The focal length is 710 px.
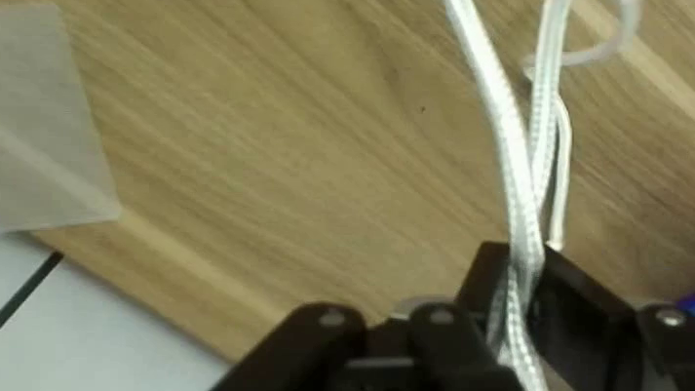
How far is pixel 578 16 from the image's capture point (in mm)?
389

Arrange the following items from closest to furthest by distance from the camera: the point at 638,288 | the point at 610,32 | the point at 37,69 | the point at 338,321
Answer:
the point at 338,321 < the point at 610,32 < the point at 37,69 < the point at 638,288

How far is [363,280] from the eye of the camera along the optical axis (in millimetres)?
474

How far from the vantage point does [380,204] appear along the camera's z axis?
0.449 m

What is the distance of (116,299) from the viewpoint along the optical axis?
1.654 ft

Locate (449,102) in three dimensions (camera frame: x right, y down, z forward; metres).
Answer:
(0.060, -0.055, 0.417)

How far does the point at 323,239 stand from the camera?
18.25 inches

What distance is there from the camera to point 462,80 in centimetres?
41.1

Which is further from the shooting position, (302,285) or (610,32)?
(302,285)

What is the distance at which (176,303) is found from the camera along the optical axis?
49.2cm

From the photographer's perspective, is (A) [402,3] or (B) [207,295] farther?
(B) [207,295]

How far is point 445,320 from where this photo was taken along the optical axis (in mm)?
123

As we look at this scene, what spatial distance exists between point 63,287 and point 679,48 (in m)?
0.409

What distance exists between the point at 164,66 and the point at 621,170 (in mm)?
279

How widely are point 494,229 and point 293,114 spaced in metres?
0.146

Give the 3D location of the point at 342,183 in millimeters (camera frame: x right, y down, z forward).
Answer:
(-3, -7, 445)

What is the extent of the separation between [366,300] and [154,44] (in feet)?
0.692

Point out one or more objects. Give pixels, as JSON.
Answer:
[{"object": "rope", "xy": [482, 54]}]
